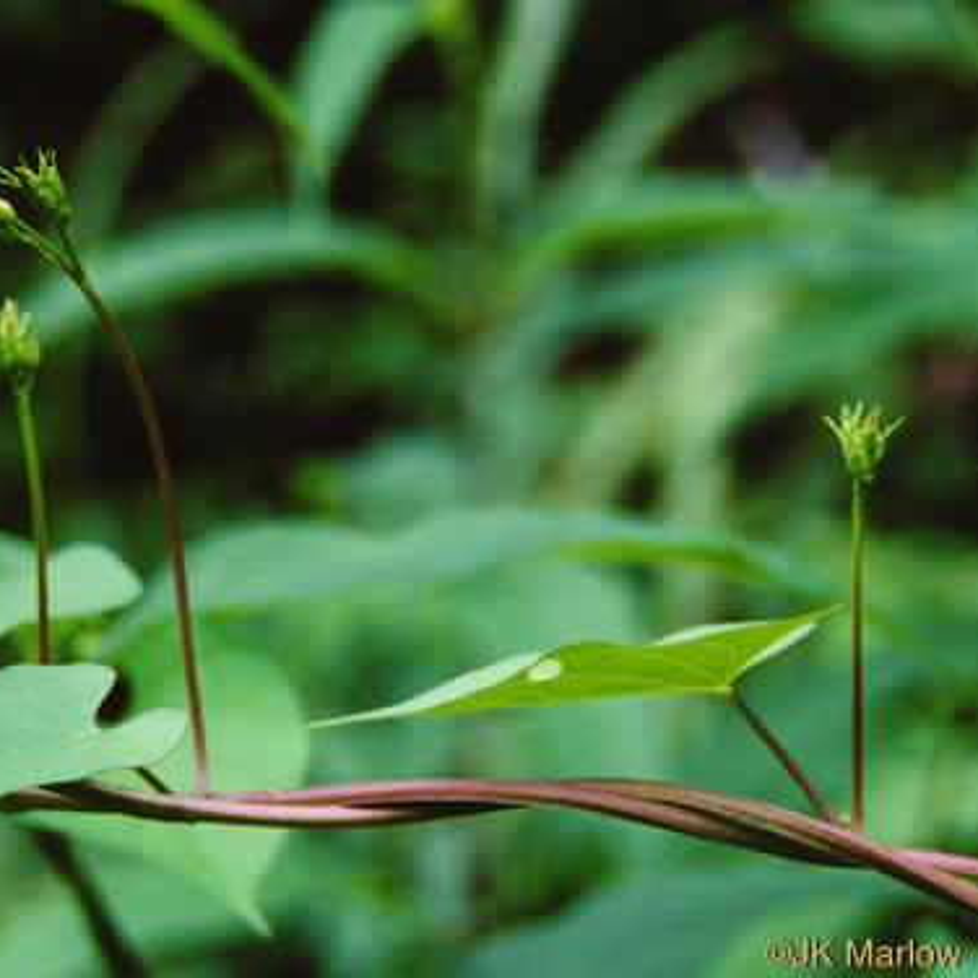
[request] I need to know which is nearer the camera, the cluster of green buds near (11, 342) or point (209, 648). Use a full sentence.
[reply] Between the cluster of green buds near (11, 342) and point (209, 648), the one closer to the camera is the cluster of green buds near (11, 342).
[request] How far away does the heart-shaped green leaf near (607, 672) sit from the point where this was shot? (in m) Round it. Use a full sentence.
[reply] From the lens, the heart-shaped green leaf near (607, 672) is about 0.18 meters away.
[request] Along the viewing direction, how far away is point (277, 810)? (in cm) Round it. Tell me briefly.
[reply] The distance between the lens and point (277, 810) is 19 centimeters.
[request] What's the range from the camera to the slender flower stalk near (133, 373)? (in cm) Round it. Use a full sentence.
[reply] The estimated depth of the slender flower stalk near (133, 373) from the camera is 20 centimeters.
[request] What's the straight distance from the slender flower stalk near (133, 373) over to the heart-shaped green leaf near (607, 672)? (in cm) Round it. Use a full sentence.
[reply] The vector from the slender flower stalk near (133, 373) to the heart-shaped green leaf near (607, 672) has a length of 7 centimeters.
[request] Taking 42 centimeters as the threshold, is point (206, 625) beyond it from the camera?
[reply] No.
